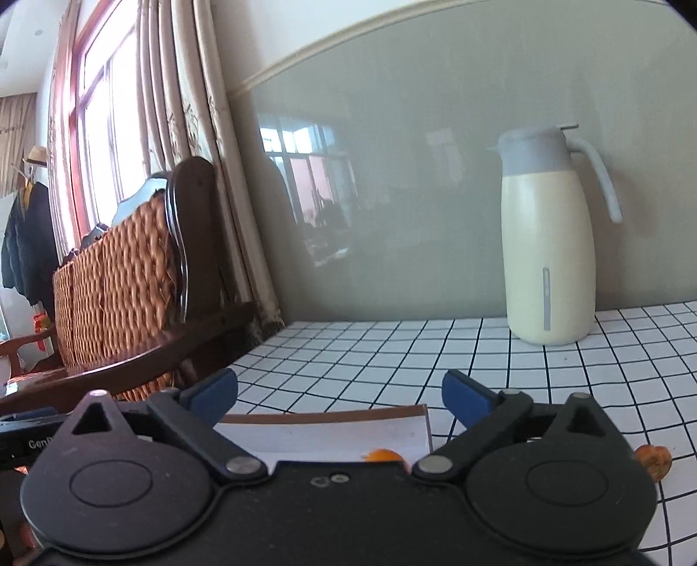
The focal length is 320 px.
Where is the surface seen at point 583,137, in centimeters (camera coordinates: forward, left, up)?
(35.4, -37.3, 24.5)

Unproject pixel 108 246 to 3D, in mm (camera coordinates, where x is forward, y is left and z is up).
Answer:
(793, 713, 151)

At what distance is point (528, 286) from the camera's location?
1.163ft

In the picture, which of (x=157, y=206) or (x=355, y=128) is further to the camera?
(x=157, y=206)

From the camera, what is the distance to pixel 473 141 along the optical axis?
448mm

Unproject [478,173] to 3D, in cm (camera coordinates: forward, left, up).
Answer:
(46.1, -21.6, 19.7)

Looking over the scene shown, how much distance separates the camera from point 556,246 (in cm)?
32.0

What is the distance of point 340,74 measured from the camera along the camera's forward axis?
51.1 cm

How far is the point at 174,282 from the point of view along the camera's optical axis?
597 mm

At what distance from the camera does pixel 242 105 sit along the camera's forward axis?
634 millimetres

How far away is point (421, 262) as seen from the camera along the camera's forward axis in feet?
1.820

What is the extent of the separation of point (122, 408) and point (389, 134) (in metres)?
0.555

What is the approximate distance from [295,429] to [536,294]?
313 mm

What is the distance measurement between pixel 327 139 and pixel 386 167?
0.132 metres

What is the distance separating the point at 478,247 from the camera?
497 mm

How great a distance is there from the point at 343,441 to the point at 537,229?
31.4 cm

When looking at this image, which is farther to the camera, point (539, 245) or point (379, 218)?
point (379, 218)

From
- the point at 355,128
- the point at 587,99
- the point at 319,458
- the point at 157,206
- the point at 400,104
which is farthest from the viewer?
the point at 157,206

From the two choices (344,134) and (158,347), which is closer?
(158,347)

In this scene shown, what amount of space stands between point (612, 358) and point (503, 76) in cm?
44.1

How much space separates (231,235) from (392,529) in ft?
2.318

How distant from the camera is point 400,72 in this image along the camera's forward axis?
1.511 feet

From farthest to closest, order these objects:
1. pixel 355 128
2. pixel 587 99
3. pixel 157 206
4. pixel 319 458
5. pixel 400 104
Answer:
pixel 157 206, pixel 355 128, pixel 400 104, pixel 587 99, pixel 319 458
